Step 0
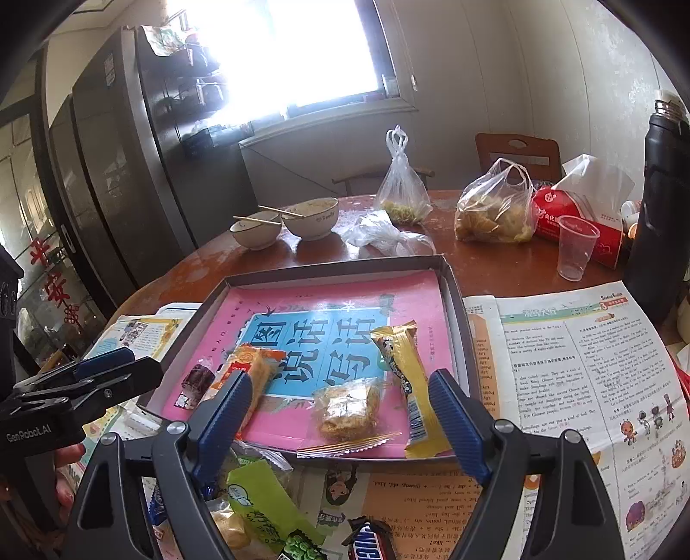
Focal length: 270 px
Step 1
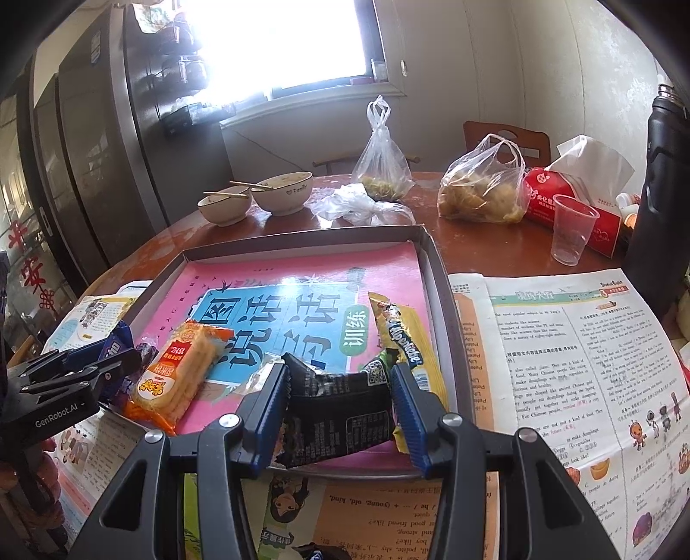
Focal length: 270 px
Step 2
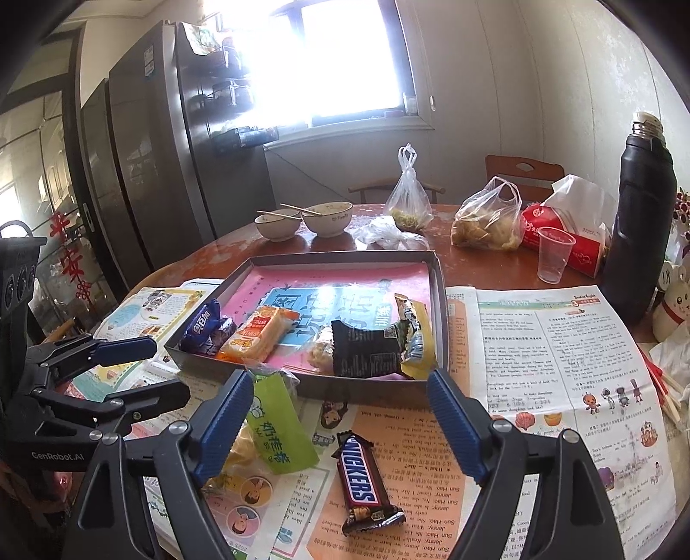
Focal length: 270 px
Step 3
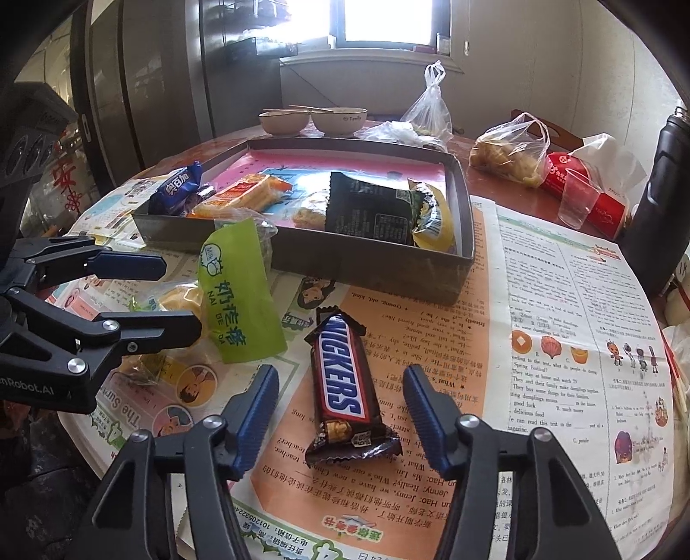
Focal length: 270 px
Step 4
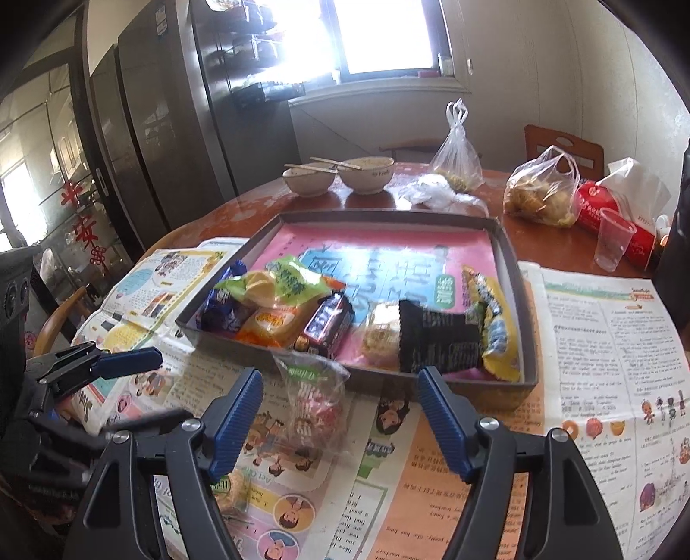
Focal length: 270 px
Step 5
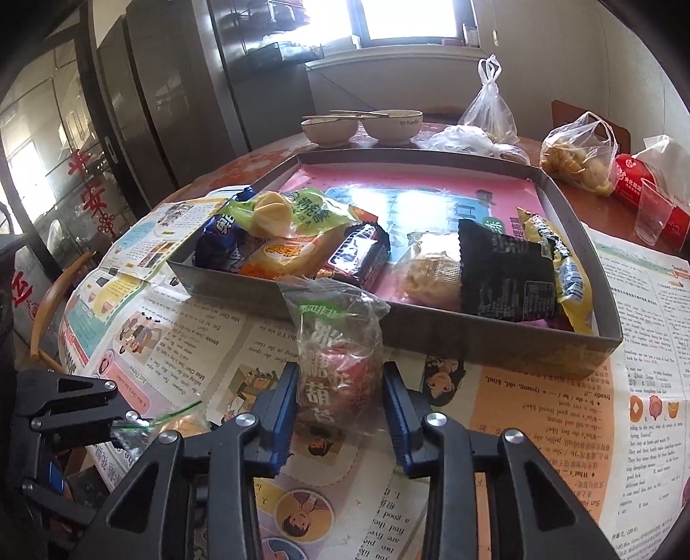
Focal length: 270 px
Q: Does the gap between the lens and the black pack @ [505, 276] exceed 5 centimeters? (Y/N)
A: Y
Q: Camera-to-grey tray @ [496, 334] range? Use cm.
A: 10.1
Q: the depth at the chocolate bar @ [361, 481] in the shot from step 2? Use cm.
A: 14.6
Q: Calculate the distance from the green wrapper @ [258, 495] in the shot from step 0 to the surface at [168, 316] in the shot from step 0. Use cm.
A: 37.5
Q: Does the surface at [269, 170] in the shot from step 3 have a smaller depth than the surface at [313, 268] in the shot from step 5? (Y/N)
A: N
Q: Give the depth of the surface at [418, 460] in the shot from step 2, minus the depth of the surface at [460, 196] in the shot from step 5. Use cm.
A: -5.6
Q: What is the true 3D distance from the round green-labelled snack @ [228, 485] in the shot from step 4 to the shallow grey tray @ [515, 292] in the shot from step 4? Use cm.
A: 26.7
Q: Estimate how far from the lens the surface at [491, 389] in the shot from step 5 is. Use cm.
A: 11.4
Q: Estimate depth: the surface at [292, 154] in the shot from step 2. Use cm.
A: 128.2
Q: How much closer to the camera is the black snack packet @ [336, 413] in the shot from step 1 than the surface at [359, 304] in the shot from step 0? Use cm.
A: 18.9
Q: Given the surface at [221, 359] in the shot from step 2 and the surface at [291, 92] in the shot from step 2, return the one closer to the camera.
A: surface at [221, 359] in the shot from step 2
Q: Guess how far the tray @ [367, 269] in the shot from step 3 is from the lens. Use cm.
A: 16.2
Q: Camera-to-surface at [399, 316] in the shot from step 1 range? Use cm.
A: 16.6
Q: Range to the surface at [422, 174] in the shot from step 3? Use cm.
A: 27.7
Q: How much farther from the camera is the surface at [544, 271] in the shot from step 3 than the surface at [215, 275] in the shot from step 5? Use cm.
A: 3.7
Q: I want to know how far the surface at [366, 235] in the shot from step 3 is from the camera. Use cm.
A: 15.6
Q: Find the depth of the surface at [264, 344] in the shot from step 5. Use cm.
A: 15.8
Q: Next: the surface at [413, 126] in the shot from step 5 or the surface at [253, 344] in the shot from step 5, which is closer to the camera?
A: surface at [253, 344] in the shot from step 5
